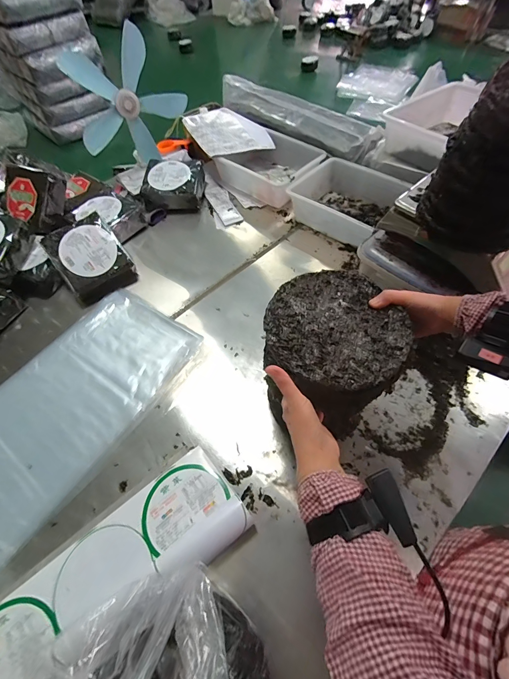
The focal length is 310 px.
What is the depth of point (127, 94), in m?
1.05
